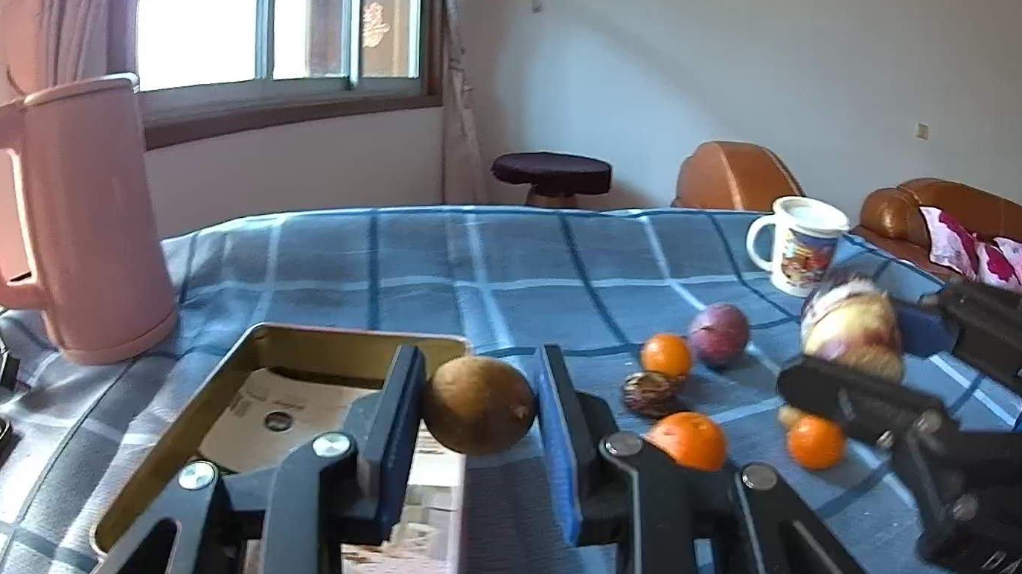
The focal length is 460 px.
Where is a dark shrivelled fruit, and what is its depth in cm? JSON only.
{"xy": [650, 393], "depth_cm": 26.6}
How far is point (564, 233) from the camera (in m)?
0.49
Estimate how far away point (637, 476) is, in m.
0.07
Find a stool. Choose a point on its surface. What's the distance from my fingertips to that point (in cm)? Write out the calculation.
Where the fingertips would meet: at (476, 361), depth ≈ 13.1 cm
Stool: at (551, 174), depth ≈ 210.0 cm
Ahead = object depth − fingertip depth = 210.0 − 13.1 = 196.9 cm
Right of the fingertips ≈ 34.8 cm
Down from the fingertips ≈ -35.9 cm
Total distance = √(ahead² + right² + down²) = √(196.9² + 34.8² + (-35.9)²) = 203.1 cm
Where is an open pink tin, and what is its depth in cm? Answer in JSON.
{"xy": [209, 397], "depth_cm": 21.5}
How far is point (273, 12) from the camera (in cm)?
127.4
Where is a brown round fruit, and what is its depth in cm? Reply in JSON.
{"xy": [478, 406], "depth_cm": 10.1}
